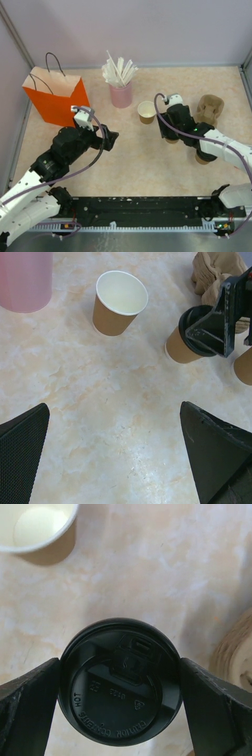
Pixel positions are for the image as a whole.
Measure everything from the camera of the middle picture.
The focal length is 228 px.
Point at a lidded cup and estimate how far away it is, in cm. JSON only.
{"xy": [182, 346], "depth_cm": 39.2}
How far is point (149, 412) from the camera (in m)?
0.398
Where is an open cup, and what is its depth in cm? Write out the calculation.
Position in the image: (120, 301)
Endpoints: (117, 335), (123, 272)
Span in the image = sqrt((123 - 117)^2 + (335 - 272)^2) = 63 px
Physical span ≈ 10.7 cm
Distance from the camera = focal length * physical span / span in the image = 228 * 10.7 / 63 = 38.7 cm
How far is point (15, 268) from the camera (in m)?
0.315
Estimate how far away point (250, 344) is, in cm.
29.0
